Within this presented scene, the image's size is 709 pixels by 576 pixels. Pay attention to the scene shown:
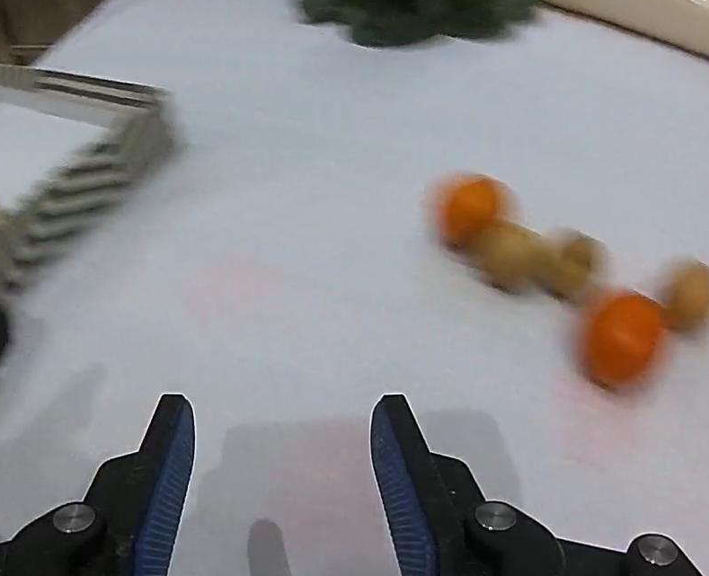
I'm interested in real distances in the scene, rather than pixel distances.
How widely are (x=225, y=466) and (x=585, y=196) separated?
0.198m

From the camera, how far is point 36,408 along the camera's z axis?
183 millimetres

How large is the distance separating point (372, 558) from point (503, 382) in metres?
0.075

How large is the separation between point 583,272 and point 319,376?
10.5 cm

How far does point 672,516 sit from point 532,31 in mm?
335

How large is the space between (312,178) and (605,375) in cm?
16.0

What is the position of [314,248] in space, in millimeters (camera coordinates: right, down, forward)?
(-16, -16, 232)

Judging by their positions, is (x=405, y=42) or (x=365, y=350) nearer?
(x=365, y=350)

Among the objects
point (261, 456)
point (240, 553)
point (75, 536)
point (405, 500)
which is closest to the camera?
point (75, 536)

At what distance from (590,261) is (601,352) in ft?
0.128

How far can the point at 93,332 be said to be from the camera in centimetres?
20.7

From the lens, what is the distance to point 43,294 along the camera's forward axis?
22.1 centimetres

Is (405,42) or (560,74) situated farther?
(405,42)

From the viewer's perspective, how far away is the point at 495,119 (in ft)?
0.943

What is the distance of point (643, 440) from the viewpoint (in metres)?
0.168

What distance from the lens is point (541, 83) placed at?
1.027 ft

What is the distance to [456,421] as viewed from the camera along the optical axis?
17.8cm

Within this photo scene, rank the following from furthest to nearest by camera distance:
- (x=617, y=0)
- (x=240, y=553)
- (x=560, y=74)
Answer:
(x=617, y=0)
(x=560, y=74)
(x=240, y=553)

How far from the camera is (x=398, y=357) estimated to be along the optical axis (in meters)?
0.196

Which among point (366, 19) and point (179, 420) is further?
point (366, 19)

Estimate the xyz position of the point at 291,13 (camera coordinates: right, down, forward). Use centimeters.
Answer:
(-4.5, -21.9, 40.1)

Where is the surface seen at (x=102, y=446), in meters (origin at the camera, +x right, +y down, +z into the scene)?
(-0.086, 0.056, 0.174)

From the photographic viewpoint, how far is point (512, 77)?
1.042 ft
